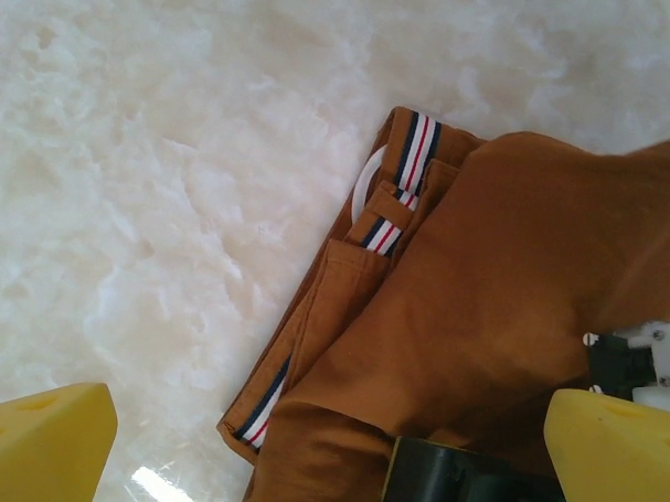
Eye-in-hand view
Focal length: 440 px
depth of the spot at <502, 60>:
11.5 inches.
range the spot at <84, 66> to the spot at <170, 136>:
2.7 inches.
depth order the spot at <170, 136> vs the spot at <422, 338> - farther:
The spot at <170, 136>.
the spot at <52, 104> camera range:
10.3 inches.
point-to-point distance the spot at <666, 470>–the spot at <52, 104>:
12.7 inches.
